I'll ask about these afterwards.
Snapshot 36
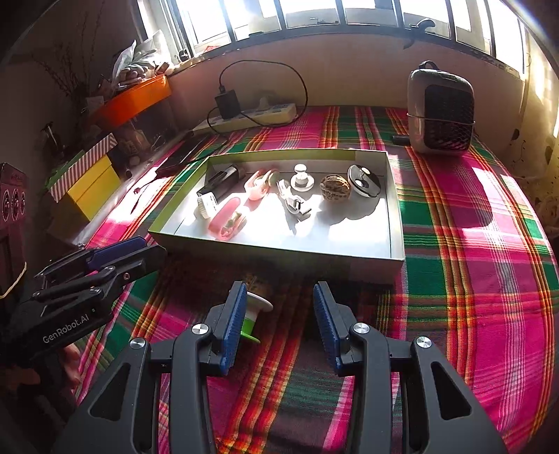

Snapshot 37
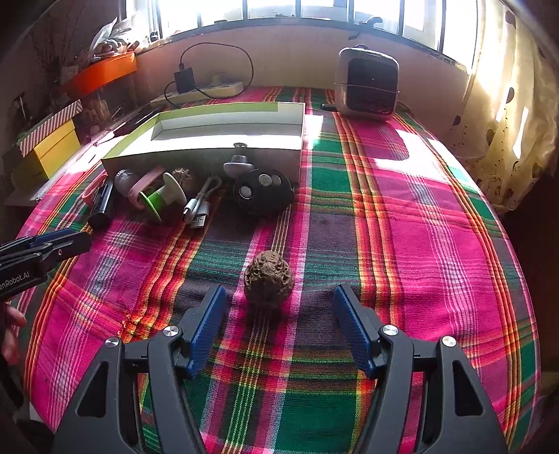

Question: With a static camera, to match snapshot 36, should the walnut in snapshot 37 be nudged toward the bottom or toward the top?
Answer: Toward the top

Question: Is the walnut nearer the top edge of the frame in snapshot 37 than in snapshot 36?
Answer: No

